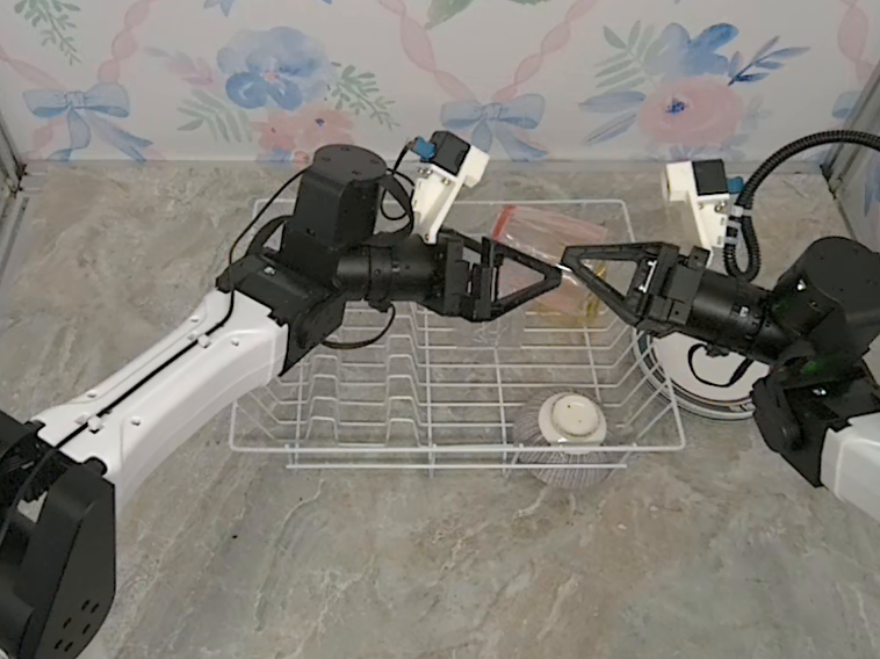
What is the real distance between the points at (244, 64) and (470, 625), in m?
0.731
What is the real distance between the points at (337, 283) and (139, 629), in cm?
43.4
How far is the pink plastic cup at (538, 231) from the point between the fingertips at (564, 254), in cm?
45.4
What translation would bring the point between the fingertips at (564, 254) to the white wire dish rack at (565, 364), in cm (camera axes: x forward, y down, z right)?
31.0, 13.0, 6.9
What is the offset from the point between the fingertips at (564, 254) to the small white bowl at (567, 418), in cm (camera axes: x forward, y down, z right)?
18.4, 17.0, 4.3
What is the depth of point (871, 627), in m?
0.844
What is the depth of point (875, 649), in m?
0.832
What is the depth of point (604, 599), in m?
0.861
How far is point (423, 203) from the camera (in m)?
0.720
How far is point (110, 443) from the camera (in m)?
0.484
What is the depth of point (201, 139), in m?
1.231
